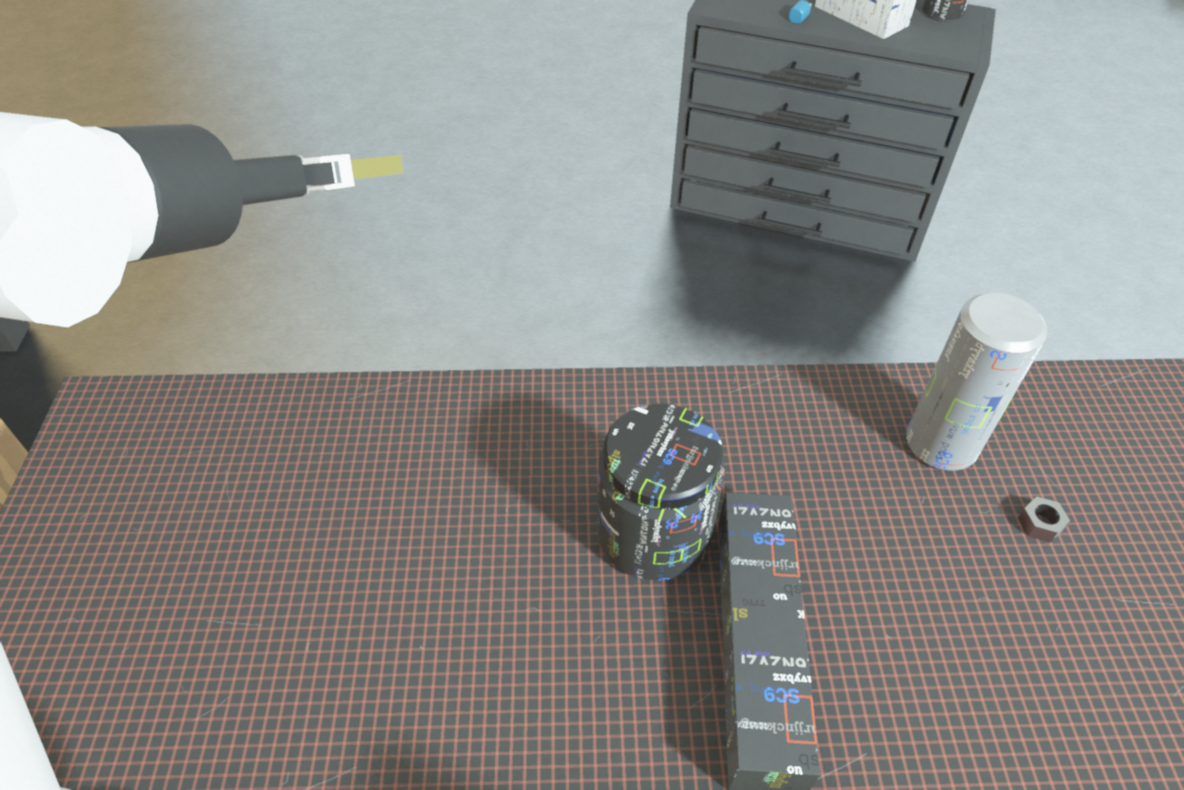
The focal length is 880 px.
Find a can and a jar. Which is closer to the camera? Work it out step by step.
Can: pixel (975, 379), depth ≈ 57.0 cm
Jar: pixel (659, 490), depth ≈ 51.2 cm
Compare the depths: 51.2 < 57.0
Answer: jar
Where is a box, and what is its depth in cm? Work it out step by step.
Location: (765, 648)
Edges: (724, 642), (806, 639)
Size in the image = √((806 - 724)² + (642 - 639)²) = 82 px
Real size ≈ 4.8 cm
Depth = focal length · real size / size in the image = 880 · 4.8 / 82 = 51.5 cm
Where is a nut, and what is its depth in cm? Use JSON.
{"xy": [1049, 513], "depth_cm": 61.4}
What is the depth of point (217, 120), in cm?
212.7
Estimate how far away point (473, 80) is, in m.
2.25
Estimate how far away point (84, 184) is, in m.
0.39
